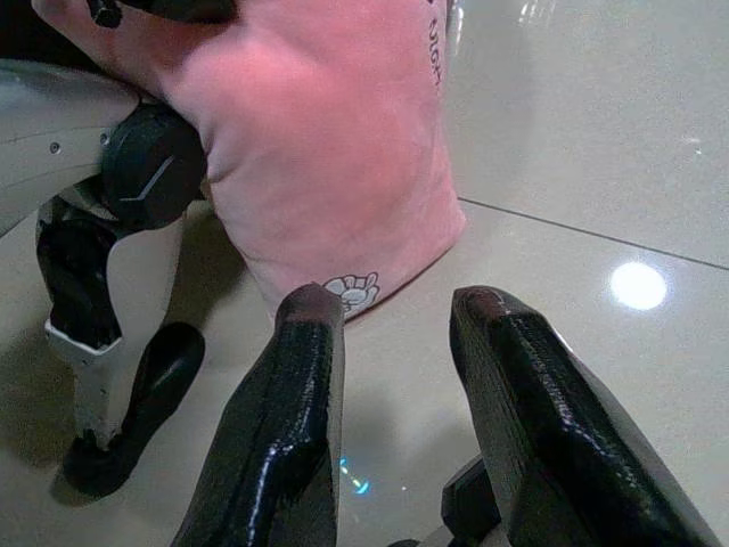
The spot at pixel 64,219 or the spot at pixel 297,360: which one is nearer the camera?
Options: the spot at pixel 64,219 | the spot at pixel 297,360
the spot at pixel 297,360
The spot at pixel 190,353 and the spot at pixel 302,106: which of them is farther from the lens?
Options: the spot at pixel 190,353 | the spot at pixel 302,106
the spot at pixel 190,353
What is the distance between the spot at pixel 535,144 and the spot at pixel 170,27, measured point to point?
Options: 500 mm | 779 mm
500 mm
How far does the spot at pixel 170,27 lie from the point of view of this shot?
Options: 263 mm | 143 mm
263 mm
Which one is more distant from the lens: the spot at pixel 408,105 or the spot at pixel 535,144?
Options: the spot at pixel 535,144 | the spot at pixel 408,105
the spot at pixel 535,144
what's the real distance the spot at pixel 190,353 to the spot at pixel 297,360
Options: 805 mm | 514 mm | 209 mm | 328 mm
514 mm
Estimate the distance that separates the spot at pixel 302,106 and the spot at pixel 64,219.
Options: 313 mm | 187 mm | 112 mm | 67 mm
187 mm
